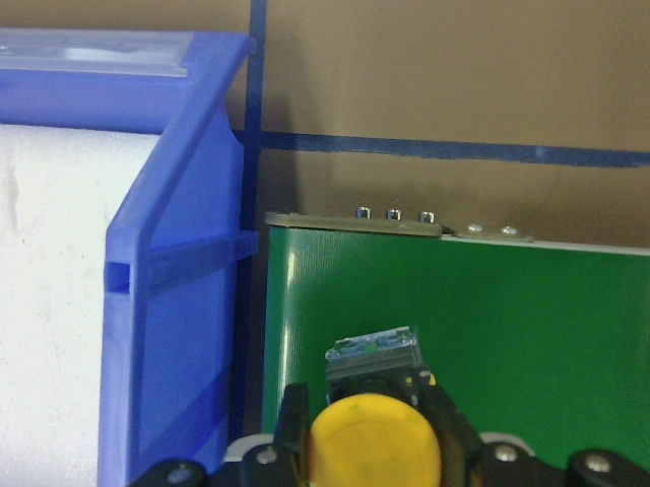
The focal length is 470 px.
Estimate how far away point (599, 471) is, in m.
0.101
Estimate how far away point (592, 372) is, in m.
0.201
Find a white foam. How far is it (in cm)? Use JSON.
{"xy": [66, 178], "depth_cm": 27.3}
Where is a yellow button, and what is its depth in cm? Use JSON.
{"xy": [371, 440], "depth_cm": 13.3}
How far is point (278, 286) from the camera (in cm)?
21.7
